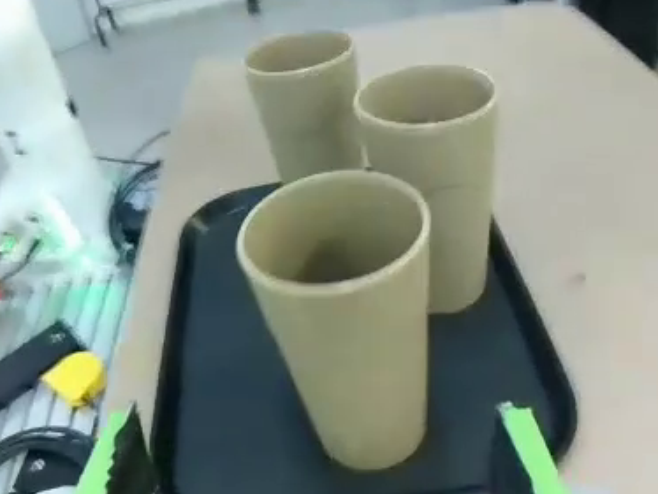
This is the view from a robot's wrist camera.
A grasp on the tray cup at (333, 248) requires a jaw opening of about 0.074 meters.
The black tray at (243, 466) appears at a camera distance of 0.369 meters.
